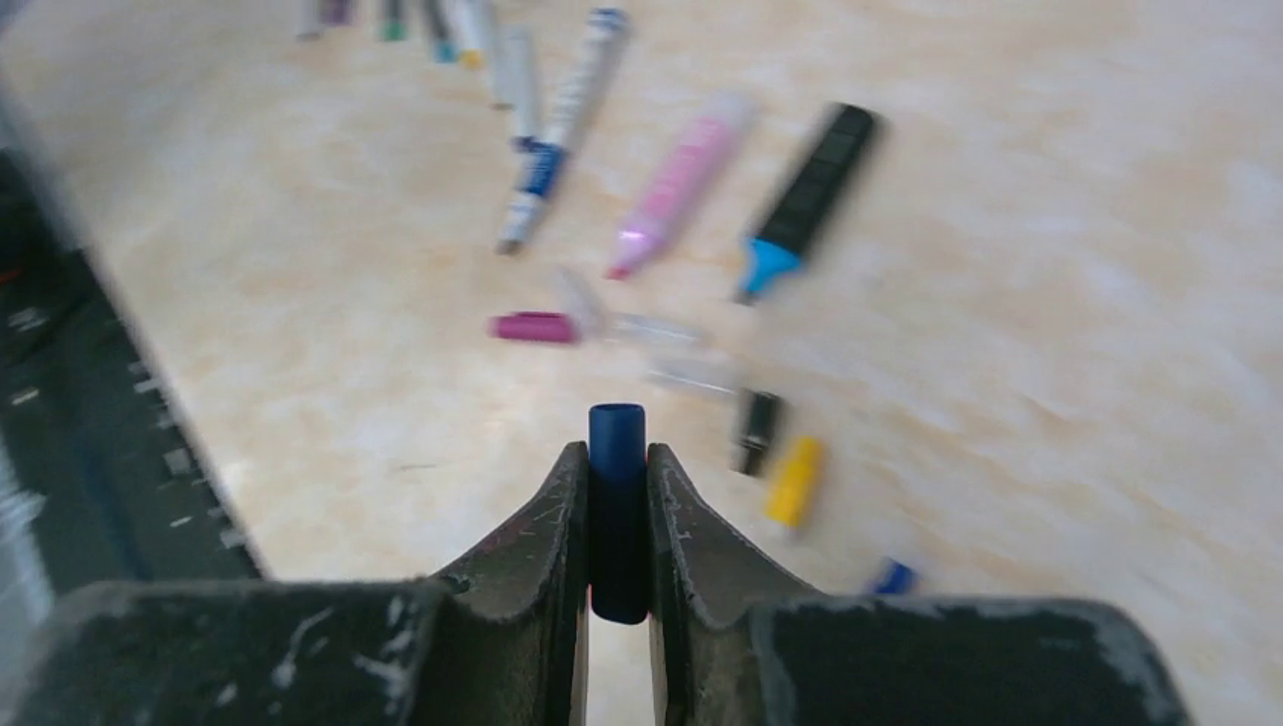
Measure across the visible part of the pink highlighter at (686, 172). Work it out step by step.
Real size ≈ 10.6 cm
Endpoints: (614, 279), (739, 95)
Apparent size = √((739 − 614)² + (279 − 95)²) = 222 px
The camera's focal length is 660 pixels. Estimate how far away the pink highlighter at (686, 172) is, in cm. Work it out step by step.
Distance = focal length × real size ÷ apparent size = 660 × 10.6 ÷ 222 = 31.5 cm
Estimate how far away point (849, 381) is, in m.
0.263
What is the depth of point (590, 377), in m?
0.301
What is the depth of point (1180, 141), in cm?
24.5
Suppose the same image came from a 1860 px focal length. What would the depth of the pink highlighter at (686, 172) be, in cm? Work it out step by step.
Distance = focal length × real size ÷ apparent size = 1860 × 10.6 ÷ 222 = 88.8 cm
